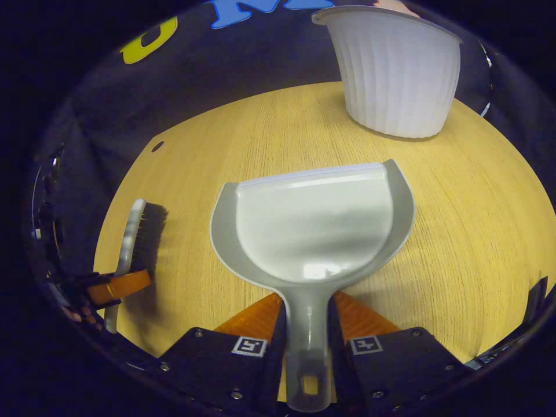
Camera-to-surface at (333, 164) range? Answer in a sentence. It's about 217 mm away.
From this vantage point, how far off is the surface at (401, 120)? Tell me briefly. 174 mm.
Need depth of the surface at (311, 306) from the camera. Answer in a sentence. Its depth is about 112 mm.
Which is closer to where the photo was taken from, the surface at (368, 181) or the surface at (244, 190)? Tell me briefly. the surface at (368, 181)
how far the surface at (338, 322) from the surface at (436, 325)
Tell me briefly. ~111 mm
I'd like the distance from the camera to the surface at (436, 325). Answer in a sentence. The surface at (436, 325) sits about 86 mm away.
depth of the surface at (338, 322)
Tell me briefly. 87 mm, roughly.
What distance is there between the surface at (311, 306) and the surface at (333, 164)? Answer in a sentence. It comes to 182 mm.
